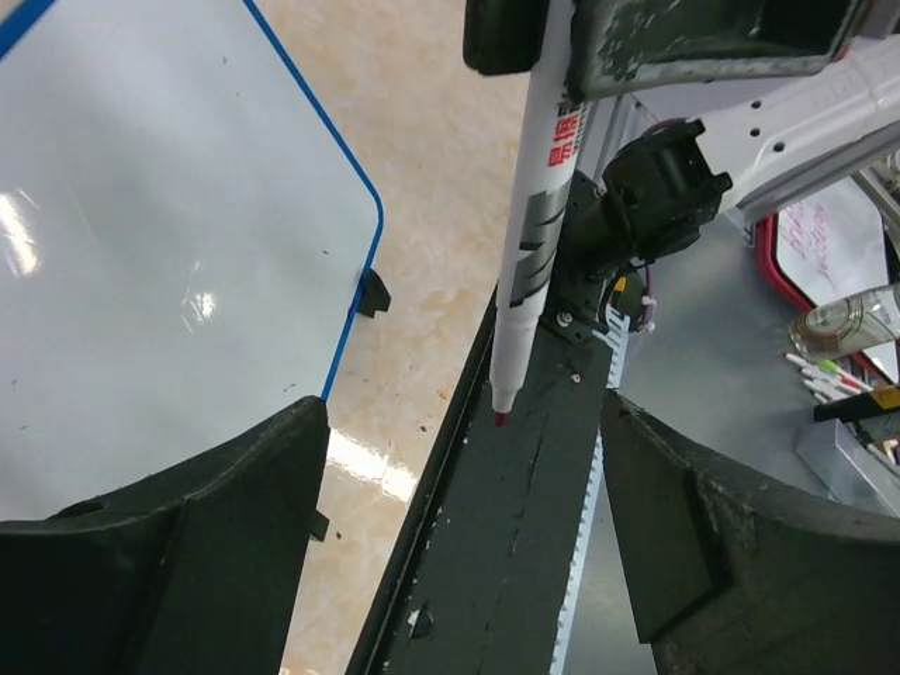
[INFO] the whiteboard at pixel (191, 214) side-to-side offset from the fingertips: 118 mm to the left
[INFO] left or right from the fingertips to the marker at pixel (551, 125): right
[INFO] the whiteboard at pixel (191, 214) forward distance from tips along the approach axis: 113 mm
